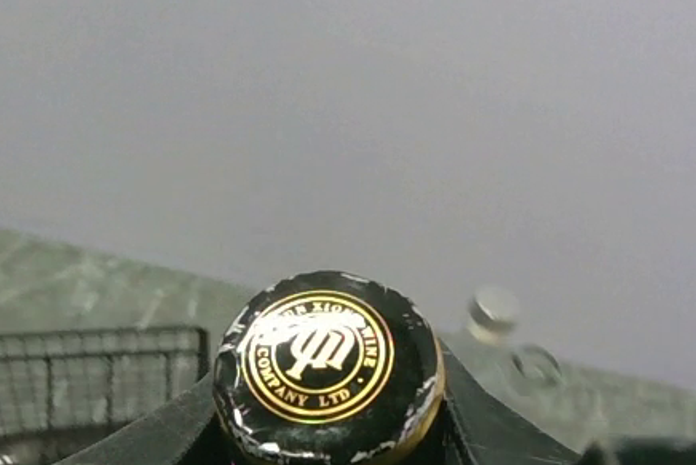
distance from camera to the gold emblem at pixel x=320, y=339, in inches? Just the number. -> 3.9
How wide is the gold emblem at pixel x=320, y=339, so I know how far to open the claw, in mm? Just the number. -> 21
